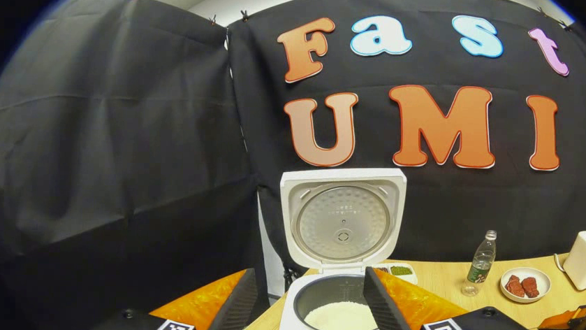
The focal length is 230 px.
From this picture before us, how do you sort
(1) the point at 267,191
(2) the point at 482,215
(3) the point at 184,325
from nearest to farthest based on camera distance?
1. (3) the point at 184,325
2. (2) the point at 482,215
3. (1) the point at 267,191

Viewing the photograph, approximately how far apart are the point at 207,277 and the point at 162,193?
42.5 cm

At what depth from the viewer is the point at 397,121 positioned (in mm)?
688

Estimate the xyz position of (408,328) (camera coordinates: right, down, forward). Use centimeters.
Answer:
(4.8, 7.6, 5.9)

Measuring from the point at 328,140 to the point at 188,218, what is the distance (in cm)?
61.6

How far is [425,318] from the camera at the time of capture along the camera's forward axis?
6.3cm

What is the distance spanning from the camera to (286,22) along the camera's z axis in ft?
2.991

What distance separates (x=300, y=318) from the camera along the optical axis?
29.0 centimetres

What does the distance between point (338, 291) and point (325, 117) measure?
2.266 feet

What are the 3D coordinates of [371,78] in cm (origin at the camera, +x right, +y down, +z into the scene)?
(27.7, -36.2, 72.4)

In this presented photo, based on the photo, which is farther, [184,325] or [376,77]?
[376,77]

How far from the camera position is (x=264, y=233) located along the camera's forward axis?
113.5 centimetres

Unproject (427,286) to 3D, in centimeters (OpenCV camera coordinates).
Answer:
(39.3, 39.8, 47.7)

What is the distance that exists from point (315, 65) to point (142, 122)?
2.290 ft

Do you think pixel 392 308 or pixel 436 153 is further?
pixel 436 153

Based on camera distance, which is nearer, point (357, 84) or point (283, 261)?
point (357, 84)

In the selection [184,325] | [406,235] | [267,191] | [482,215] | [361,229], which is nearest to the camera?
[184,325]

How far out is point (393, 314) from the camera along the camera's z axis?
0.073 m

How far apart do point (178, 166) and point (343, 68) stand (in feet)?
2.382

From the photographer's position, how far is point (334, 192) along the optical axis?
40.8 centimetres

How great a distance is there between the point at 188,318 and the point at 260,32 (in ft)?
4.280

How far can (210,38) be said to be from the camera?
3.236 ft

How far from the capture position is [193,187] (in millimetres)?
739
